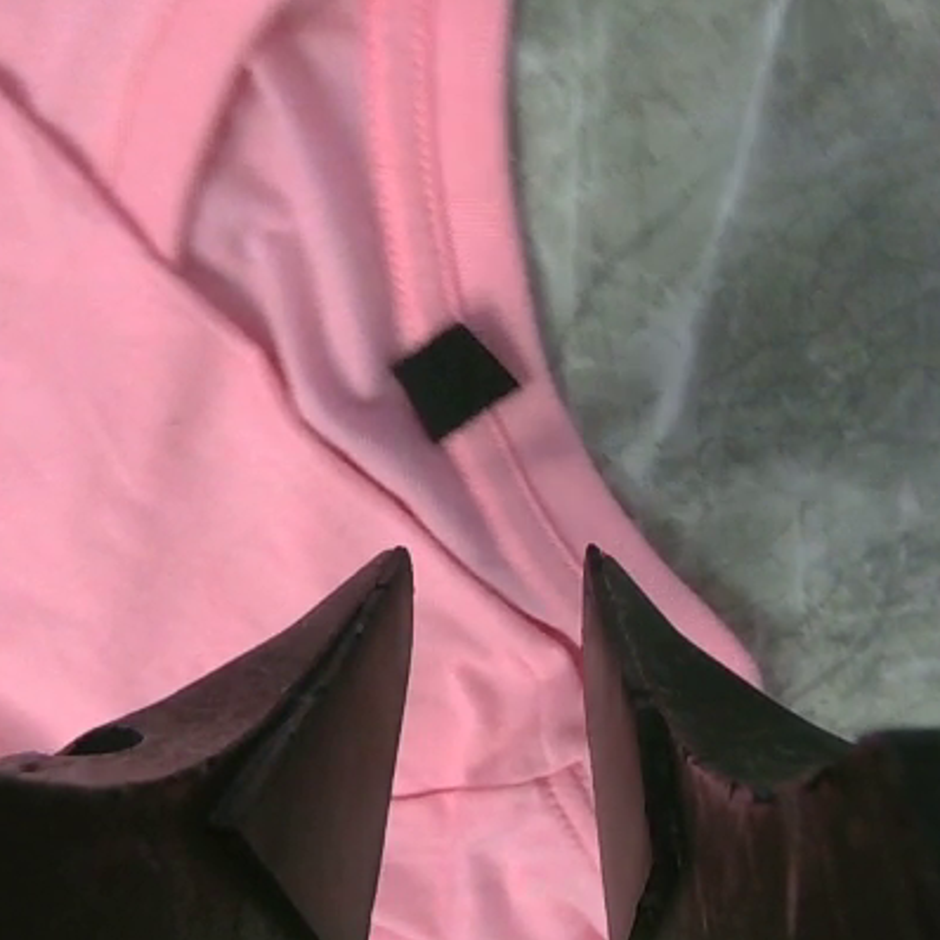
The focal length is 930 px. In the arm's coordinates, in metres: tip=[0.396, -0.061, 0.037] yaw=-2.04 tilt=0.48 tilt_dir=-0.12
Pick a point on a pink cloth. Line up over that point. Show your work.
Pink cloth: at (86, 426)
Going straight down, the gripper lands at: (520, 507)
Offset right in the picture ≈ -0.086 m
Offset up in the picture ≈ 0.010 m
Picture right, in the arm's axes = (cos(yaw), sin(yaw)) = (cos(-2.04), sin(-2.04)) = (-0.452, -0.892)
Picture up, in the arm's axes = (-sin(yaw), cos(yaw)) = (0.892, -0.452)
Move = offset right · picture right + offset up · picture up = -0.086 · (-0.452, -0.892) + 0.010 · (0.892, -0.452) = (0.048, 0.072) m
New position = tip + move = (0.396, -0.061) + (0.048, 0.072) = (0.444, 0.011) m
Length of the move = √(0.048² + 0.072²) = 0.087 m
Lined up before the move (within 0.02 m)? 0.087 ≥ 0.02, so no
